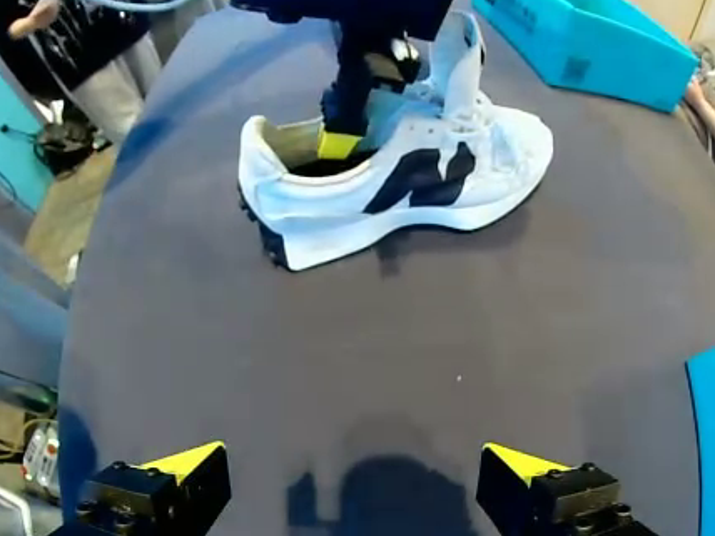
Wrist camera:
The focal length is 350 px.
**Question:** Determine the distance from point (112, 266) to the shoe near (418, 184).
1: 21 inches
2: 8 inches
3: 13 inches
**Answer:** 3

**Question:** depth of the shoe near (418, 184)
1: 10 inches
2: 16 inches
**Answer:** 1

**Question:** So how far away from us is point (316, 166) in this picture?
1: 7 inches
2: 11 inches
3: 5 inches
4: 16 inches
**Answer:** 2

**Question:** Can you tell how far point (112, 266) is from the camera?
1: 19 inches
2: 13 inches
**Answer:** 2

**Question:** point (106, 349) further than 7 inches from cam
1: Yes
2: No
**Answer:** 1

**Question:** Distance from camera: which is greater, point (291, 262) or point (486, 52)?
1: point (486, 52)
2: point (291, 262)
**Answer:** 1

